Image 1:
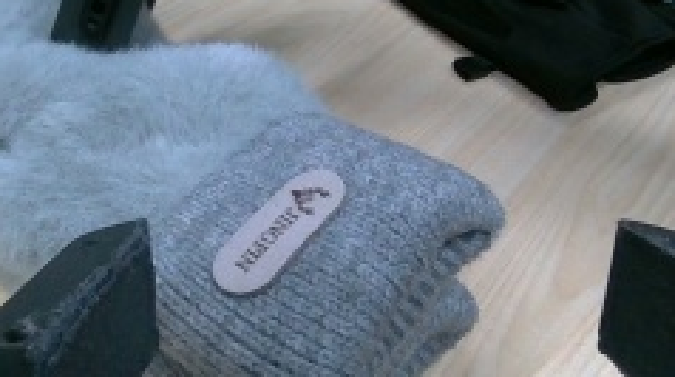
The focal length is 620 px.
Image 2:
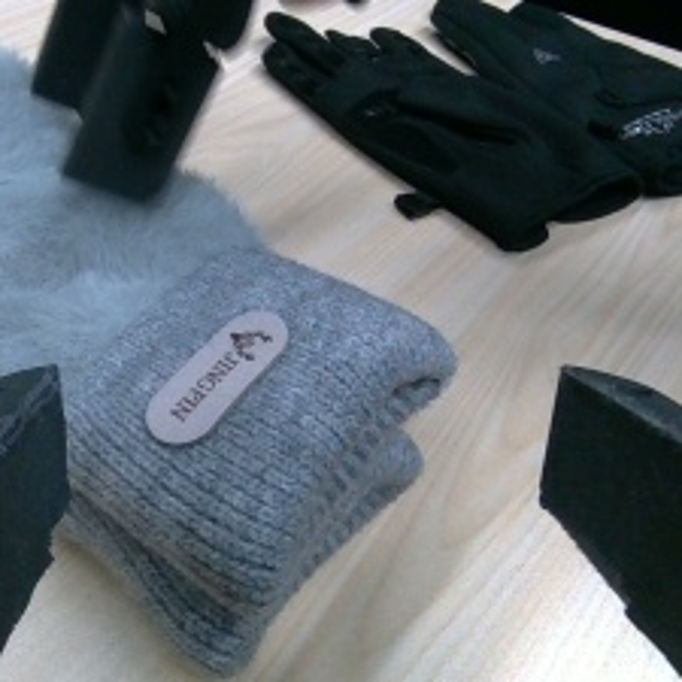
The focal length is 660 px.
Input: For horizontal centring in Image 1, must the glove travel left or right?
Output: right
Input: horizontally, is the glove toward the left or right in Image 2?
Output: right
